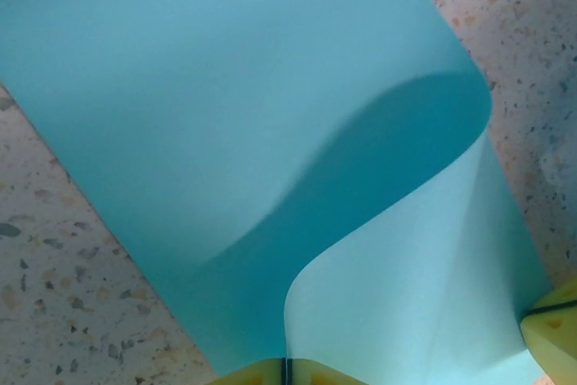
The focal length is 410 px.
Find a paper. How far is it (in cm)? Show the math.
Pixel: (268, 135)
Edges: (135, 259), (448, 28)
Apparent size = sqrt((448 - 135)**2 + (259 - 28)**2) = 389 px
True size ~ 10.1 cm
Distance from the camera = focal length * true size / apparent size = 410 * 10.1 / 389 = 10.6 cm
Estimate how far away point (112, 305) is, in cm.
9.6
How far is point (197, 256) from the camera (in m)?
0.100
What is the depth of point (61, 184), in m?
0.090
